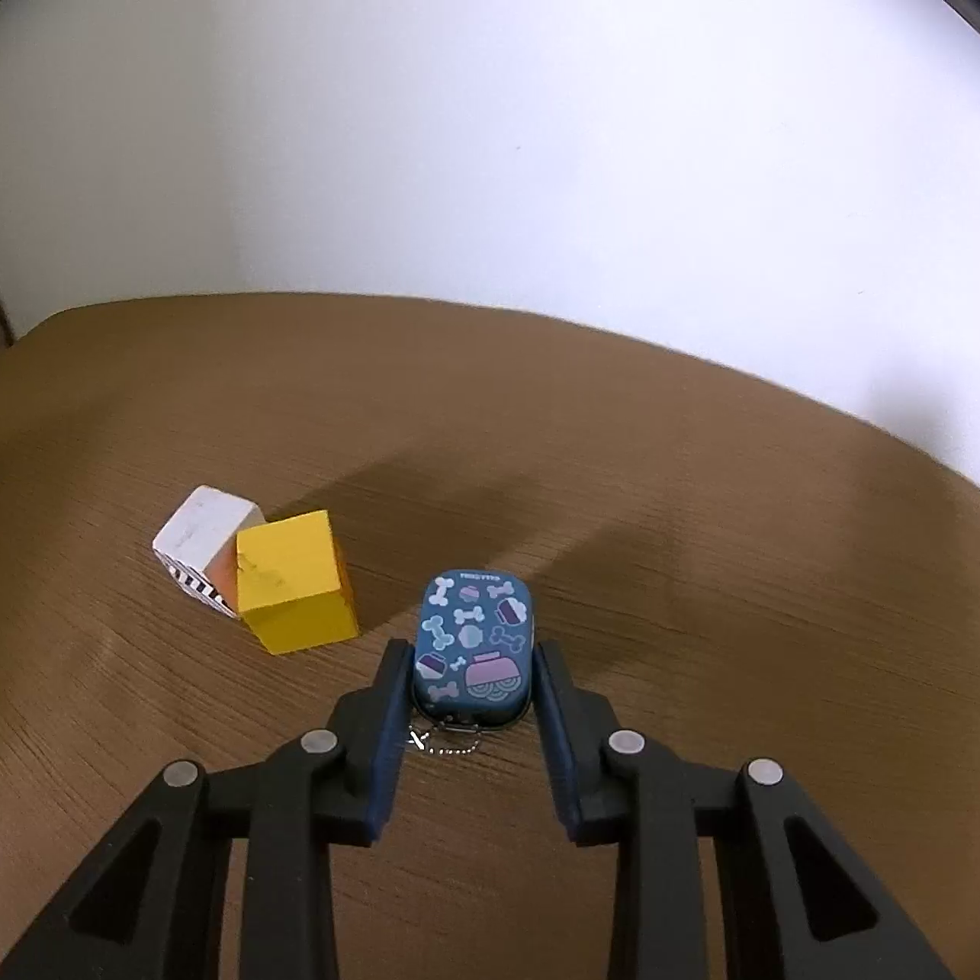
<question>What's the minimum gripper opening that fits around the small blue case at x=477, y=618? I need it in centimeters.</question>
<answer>About 2.6 centimeters.</answer>
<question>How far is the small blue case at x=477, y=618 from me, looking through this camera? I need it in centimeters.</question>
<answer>About 10.8 centimeters.</answer>
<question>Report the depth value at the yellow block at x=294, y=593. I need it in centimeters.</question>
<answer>About 12.4 centimeters.</answer>
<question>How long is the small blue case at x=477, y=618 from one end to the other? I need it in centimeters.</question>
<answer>About 3.8 centimeters.</answer>
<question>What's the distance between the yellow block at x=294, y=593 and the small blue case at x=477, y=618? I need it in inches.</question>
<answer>About 2.1 inches.</answer>
